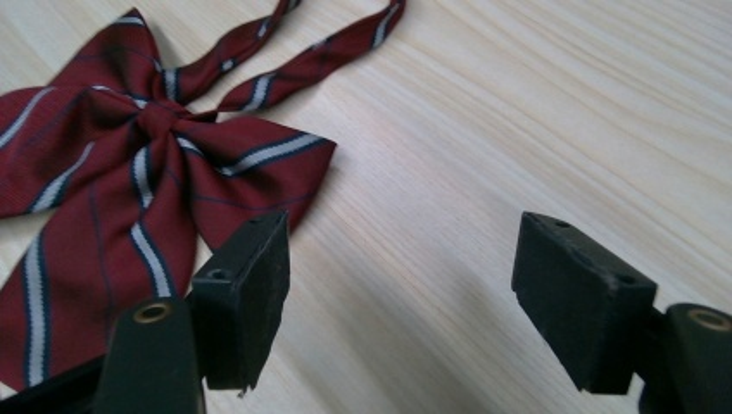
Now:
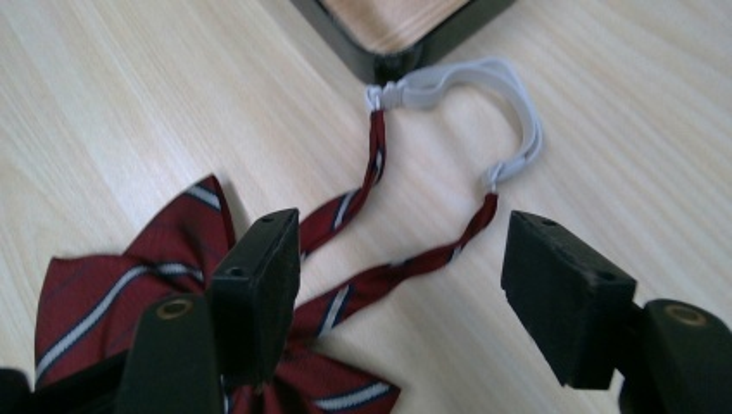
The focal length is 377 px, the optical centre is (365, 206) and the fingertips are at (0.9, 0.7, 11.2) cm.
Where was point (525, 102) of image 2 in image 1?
out of view
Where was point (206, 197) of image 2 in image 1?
[128, 24]
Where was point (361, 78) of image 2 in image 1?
out of view
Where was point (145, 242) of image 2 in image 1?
[68, 72]
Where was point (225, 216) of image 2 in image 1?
[148, 39]
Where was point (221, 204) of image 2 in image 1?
[145, 29]
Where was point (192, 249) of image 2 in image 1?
[116, 72]
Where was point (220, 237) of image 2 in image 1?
[144, 58]
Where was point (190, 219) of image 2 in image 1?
[113, 45]
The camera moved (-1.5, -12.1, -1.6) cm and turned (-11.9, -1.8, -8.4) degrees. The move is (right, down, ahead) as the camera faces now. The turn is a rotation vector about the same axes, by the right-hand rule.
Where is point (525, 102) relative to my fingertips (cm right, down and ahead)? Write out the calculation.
In image 1: out of view, so can't triangulate
Depth ≈ 16.3 cm
Right of the camera = (x − centre x) × depth ÷ focal length = (525 − 365) × 16.3 ÷ 377 = 6.9 cm
Down from the camera = (y − centre y) × depth ÷ focal length = (102 − 206) × 16.3 ÷ 377 = -4.5 cm
Offset = (right, down, depth) − fingertips = (6.9, -4.5, 16.3) − (0.9, 0.7, 11.2) = (6.0, -5.2, 5.1) cm
Would closing now pinch that exact spot? no
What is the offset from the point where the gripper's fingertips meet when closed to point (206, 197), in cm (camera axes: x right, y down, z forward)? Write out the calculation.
In image 1: (128, 24)
Lens distortion: small
Without the rotation = (128, 24) rotated by (11.9, 1.8, 8.4) degrees = (150, -118)
Parallax in y = -118 − 197 = -315 px
Pixels from centre = -118 − 206 = -324 px
Depth = (focal length × move down − pixels from centre × move ahead) ÷ parallax = (377 × (-12.1) − (-324) × (-1.6)) ÷ (-315) = (-4561.7 − 518.4) ÷ (-315) = -5080.1 ÷ (-315) = 16.1 cm
Right of the camera = (x − centre x) × depth ÷ focal length = (206 − 365) × 16.1 ÷ 377 = -6.8 cm
Down from the camera = (y − centre y) × depth ÷ focal length = (197 − 206) × 16.1 ÷ 377 = -0.4 cm
Offset = (right, down, depth) − fingertips = (-6.8, -0.4, 16.1) − (0.9, 0.7, 11.2) = (-7.7, -1.1, 4.9) cm
Would closing now pinch that exact spot? no
